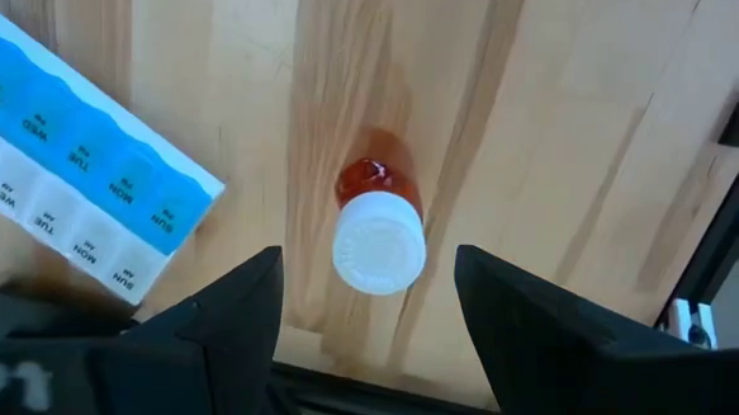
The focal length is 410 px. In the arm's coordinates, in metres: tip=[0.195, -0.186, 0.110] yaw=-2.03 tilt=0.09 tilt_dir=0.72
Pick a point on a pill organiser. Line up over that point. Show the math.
Pill organiser: pixel (48, 169)
Going straight down, the gripper lands at: (374, 228)
Offset right in the picture ~ -0.171 m
Offset up in the picture ~ -0.001 m
Picture right, in the arm's axes = (cos(yaw), sin(yaw)) = (cos(-2.03), sin(-2.03)) = (-0.443, -0.896)
Picture up, in the arm's axes = (-sin(yaw), cos(yaw)) = (0.896, -0.443)
Move = offset right * picture right + offset up * picture up = -0.171 * (-0.443, -0.896) + (-0.001) * (0.896, -0.443) = (0.075, 0.154) m
Goal = tip + move = (0.195, -0.186) + (0.075, 0.154) = (0.270, -0.032) m
Length of the move = sqrt(0.075**2 + 0.154**2) = 0.171 m
Lined up before the move (within 0.02 m)? 0.171 >= 0.02, so no
